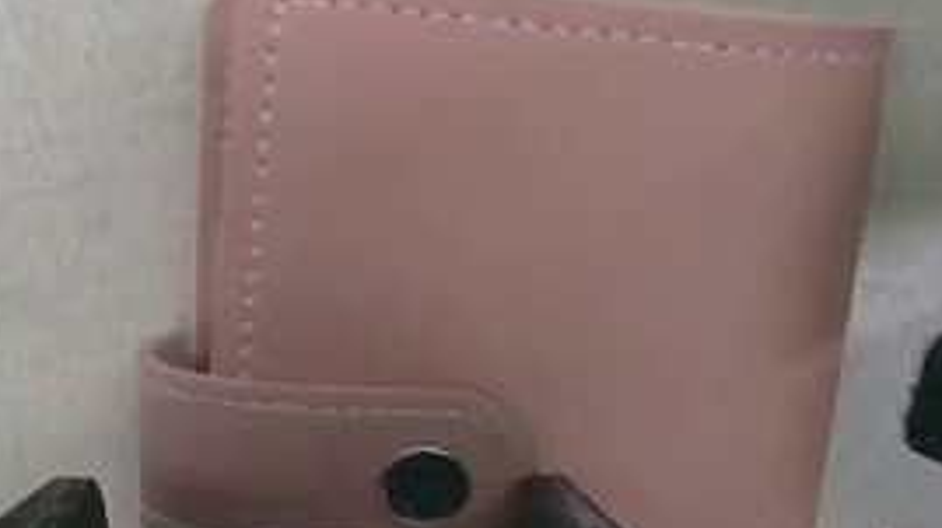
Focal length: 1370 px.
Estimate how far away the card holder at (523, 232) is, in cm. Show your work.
Real size ≈ 7.7 cm
Edge pixels: (143, 369), (820, 459)
Size in pixels = √((820 − 143)² + (459 − 369)²) = 683 px
Distance from the camera = focal length × real size / size in pixels = 1370 × 7.7 / 683 = 15.4 cm
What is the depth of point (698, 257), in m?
0.144
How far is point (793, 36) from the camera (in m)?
0.139
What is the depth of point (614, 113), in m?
0.140
